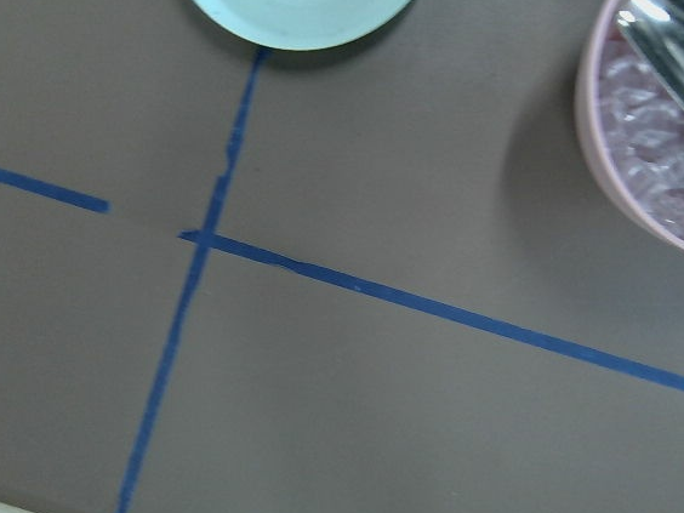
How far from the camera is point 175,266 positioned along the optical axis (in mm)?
397

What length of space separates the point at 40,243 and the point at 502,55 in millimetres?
348

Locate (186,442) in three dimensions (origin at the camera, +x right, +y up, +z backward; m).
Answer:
(-0.111, -0.132, -0.402)

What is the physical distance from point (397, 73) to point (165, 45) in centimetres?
16.1

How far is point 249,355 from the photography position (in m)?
0.396

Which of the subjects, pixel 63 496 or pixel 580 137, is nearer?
pixel 580 137

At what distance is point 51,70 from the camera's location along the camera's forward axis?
396mm

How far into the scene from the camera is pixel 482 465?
394 mm

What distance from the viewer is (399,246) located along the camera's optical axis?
38.9 centimetres

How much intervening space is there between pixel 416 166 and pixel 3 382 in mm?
334

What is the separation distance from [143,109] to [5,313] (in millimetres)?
176

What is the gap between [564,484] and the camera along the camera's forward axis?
0.392 metres

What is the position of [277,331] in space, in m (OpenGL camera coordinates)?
(-0.045, -0.053, -0.394)

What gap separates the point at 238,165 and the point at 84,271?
0.433 ft

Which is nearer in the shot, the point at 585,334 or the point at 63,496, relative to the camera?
the point at 585,334

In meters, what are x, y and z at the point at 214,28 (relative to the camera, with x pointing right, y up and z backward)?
(-0.089, 0.159, -0.392)

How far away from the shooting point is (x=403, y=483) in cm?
39.7

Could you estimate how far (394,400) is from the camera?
1.291 feet

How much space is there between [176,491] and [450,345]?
0.224 meters

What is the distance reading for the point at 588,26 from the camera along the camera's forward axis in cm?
38.3
